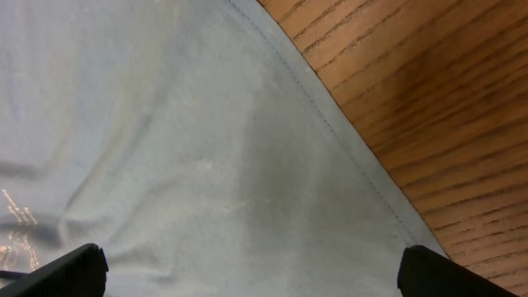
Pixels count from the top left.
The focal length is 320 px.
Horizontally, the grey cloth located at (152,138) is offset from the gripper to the left.
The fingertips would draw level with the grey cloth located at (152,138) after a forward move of 11 centimetres.
